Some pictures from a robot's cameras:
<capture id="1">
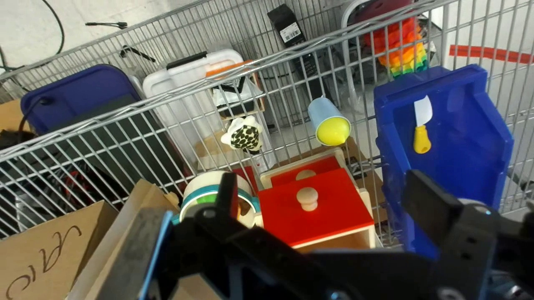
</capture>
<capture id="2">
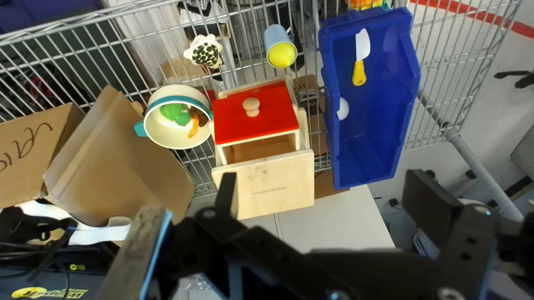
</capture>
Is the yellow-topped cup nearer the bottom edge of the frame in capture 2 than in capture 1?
No.
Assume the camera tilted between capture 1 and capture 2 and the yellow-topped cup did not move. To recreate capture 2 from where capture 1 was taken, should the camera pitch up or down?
Down.
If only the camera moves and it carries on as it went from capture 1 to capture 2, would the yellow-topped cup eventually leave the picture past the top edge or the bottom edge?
The top edge.
